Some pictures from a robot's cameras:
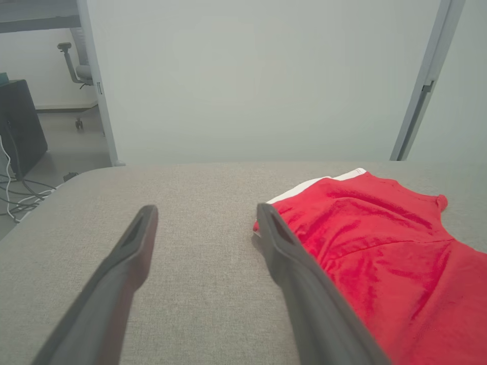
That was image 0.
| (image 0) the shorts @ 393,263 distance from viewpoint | 0.28 m. |
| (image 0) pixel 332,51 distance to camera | 0.74 m. |
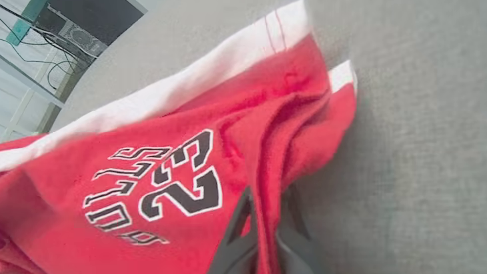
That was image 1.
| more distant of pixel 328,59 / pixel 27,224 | Pixel 27,224. |
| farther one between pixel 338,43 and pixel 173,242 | Pixel 338,43. |
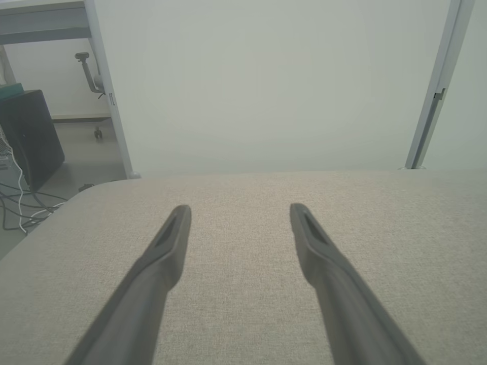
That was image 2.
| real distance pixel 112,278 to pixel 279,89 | 0.65 m. |
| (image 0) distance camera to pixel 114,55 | 0.68 m. |
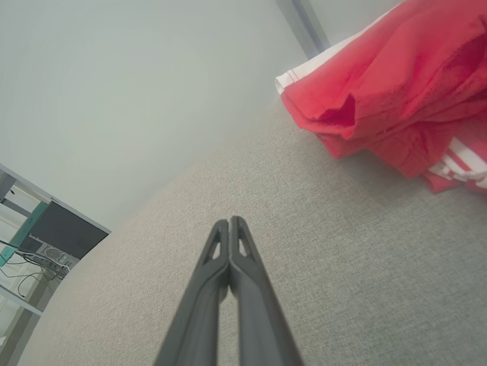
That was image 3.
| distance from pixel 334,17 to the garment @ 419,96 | 0.65 m. |
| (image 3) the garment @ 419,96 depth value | 0.13 m. |
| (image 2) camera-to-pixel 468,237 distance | 0.32 m. |
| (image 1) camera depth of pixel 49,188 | 0.19 m. |
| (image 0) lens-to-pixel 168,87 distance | 0.73 m. |
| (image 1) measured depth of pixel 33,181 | 0.19 m. |
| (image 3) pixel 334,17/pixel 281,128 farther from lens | Pixel 334,17. |
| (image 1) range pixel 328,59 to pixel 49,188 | 0.16 m. |
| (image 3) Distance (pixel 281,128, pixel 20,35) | 0.74 m. |
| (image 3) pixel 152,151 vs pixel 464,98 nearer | Pixel 464,98. |
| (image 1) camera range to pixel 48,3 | 1.19 m. |
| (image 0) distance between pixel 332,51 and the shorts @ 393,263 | 0.66 m. |
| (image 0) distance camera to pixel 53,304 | 0.23 m. |
